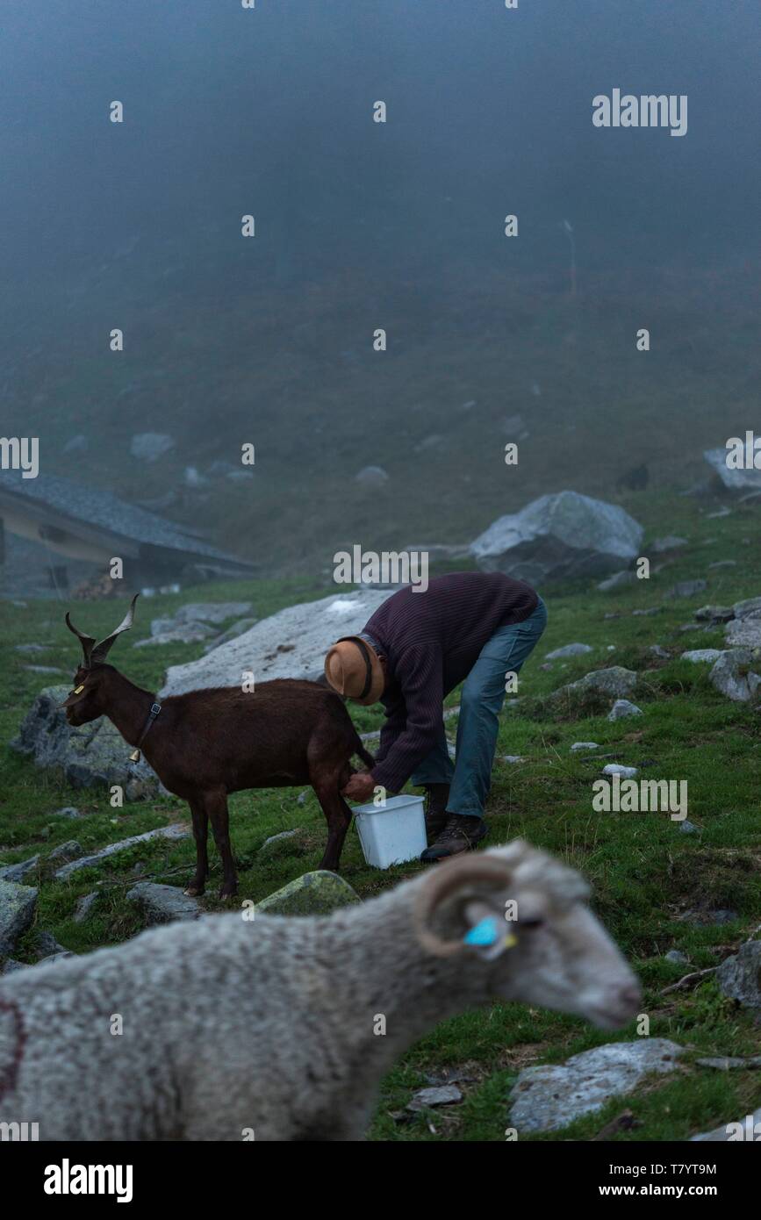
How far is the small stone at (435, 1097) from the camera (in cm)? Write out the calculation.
Edges: (407, 1104), (463, 1093)
True span ≈ 29.0 cm
Span in pixels = √((463 - 407)² + (1104 - 1093)²) = 57 px
Focal length ≈ 1210 px
Depth = focal length · true span / span in pixels = 1210 · 29.0 / 57 = 615.6 cm
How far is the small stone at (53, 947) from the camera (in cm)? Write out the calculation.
Edges: (35, 951), (70, 951)
True span ≈ 23.9 cm
Span in pixels = 70 - 35 = 35 px
Depth = focal length · true span / span in pixels = 1210 · 23.9 / 35 = 826.3 cm
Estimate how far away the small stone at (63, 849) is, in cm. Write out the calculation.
Edges: (48, 858), (81, 846)
True span ≈ 31.1 cm
Span in pixels = √((81 - 48)² + (858 - 846)²) = 35 px
Depth = focal length · true span / span in pixels = 1210 · 31.1 / 35 = 1075.2 cm
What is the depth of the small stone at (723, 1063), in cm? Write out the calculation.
Edges: (696, 1064), (751, 1064)
True span ≈ 26.9 cm
Span in pixels = 751 - 696 = 55 px
Depth = focal length · true span / span in pixels = 1210 · 26.9 / 55 = 591.8 cm
